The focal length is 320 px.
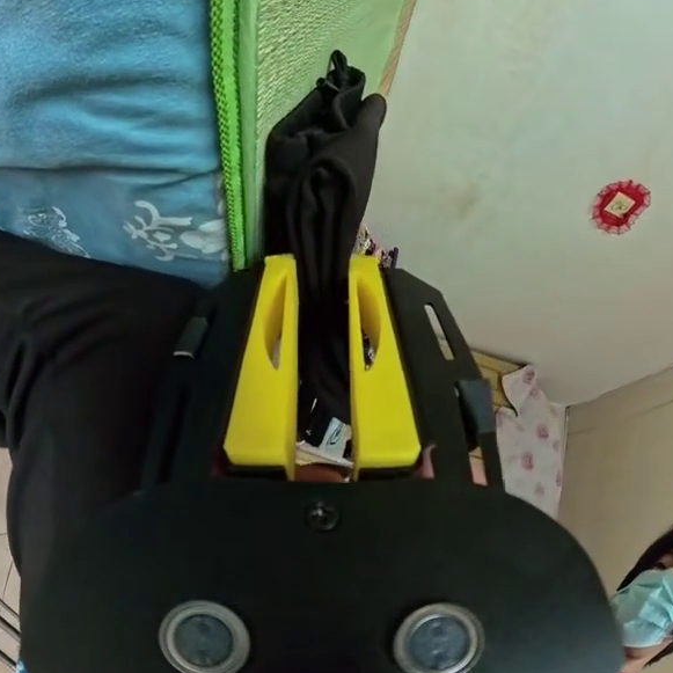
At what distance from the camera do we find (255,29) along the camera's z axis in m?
0.169

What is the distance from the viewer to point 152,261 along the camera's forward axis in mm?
433

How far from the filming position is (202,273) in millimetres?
455

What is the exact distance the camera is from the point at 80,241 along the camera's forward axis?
1.417 ft

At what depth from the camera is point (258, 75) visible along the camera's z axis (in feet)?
0.686
